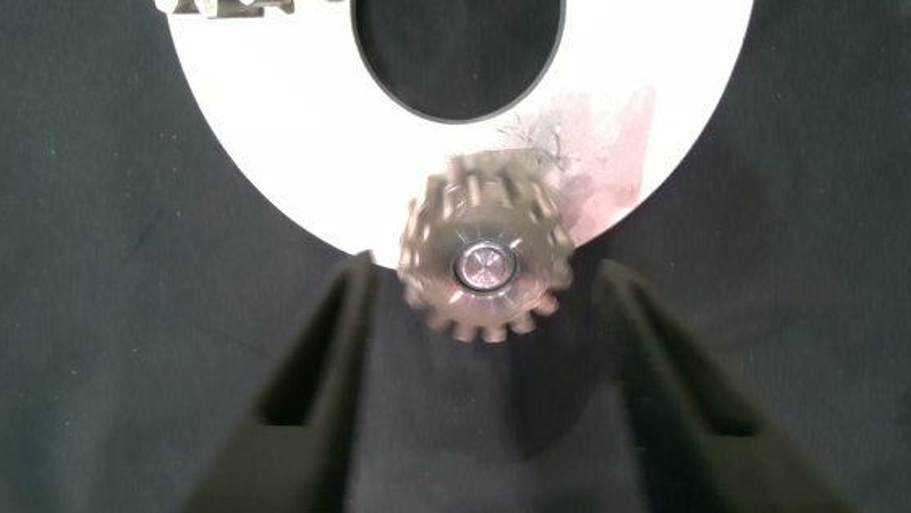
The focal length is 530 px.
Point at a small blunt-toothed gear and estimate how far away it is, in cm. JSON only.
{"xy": [483, 266], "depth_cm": 11.9}
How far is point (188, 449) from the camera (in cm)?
19.4
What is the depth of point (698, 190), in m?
0.149
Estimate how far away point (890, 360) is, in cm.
17.6
